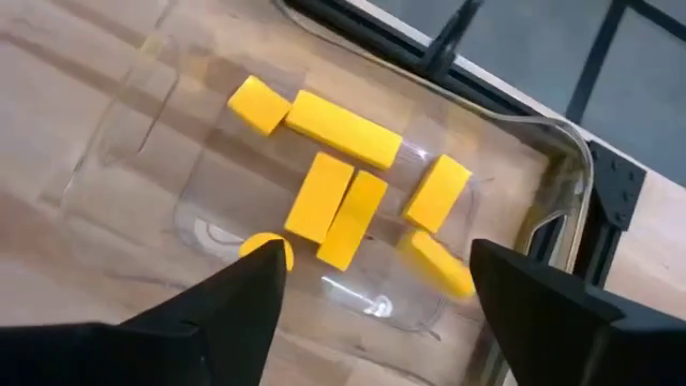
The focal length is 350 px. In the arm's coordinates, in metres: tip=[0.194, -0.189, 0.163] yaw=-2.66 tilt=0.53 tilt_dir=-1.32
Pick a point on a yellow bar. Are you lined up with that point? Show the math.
Yellow bar: at (427, 208)
Spot straight below the gripper: (337, 249)
Gap right in the image ≈ 0.071 m
Gap up in the image ≈ 0.033 m
Image right, in the arm's axes = (cos(yaw), sin(yaw)) = (cos(-2.66), sin(-2.66)) = (-0.886, -0.463)
Image up, in the arm's axes = (-sin(yaw), cos(yaw)) = (0.463, -0.886)
Move = gap right · image right + gap up · image up = 0.071 · (-0.886, -0.463) + 0.033 · (0.463, -0.886) = (-0.048, -0.062) m
New position = tip + move = (0.194, -0.189) + (-0.048, -0.062) = (0.146, -0.251) m
Length of the move = √((-0.048)² + (-0.062)²) = 0.078 m
Lined up (within 0.02 m)? 0.078 ≥ 0.02, so no
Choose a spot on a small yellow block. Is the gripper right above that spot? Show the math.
Small yellow block: at (261, 106)
Spot straight below the gripper: (337, 249)
Gap right in the image ≈ -0.059 m
Gap up in the image ≈ 0.105 m
Image right, in the arm's axes = (cos(yaw), sin(yaw)) = (cos(-2.66), sin(-2.66)) = (-0.886, -0.463)
Image up, in the arm's axes = (-sin(yaw), cos(yaw)) = (0.463, -0.886)
Move = gap right · image right + gap up · image up = -0.059 · (-0.886, -0.463) + 0.105 · (0.463, -0.886) = (0.101, -0.066) m
New position = tip + move = (0.194, -0.189) + (0.101, -0.066) = (0.295, -0.255) m
Length of the move = √(0.101² + (-0.066)²) = 0.121 m
Lined up (within 0.02 m)? 0.121 ≥ 0.02, so no
